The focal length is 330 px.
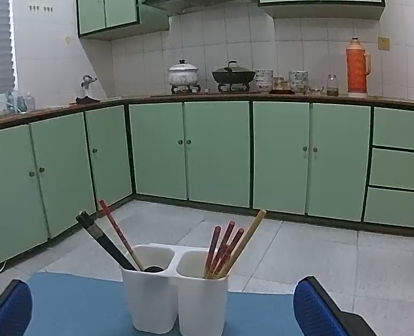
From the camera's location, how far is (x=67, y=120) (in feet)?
6.011

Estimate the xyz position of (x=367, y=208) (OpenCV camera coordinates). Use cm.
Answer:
(99.1, 23.2, 182.0)

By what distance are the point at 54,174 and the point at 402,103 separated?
6.740 ft

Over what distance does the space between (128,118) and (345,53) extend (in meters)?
1.696

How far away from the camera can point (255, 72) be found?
2206mm

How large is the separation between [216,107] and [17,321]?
6.686 ft

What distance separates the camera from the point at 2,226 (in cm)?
143.5

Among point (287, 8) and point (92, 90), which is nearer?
point (287, 8)

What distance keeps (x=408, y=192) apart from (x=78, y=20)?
2.803 m

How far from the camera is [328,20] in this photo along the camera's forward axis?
2.126 metres

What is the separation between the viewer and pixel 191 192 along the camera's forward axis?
2.329 metres

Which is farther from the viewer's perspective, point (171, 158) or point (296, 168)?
point (171, 158)

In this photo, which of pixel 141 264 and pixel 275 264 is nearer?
pixel 141 264

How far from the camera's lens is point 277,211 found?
2.083 metres

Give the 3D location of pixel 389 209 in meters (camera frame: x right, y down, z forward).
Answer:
(1.122, 0.237, 1.759)

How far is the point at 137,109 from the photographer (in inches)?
91.83

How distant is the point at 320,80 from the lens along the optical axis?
7.451 feet
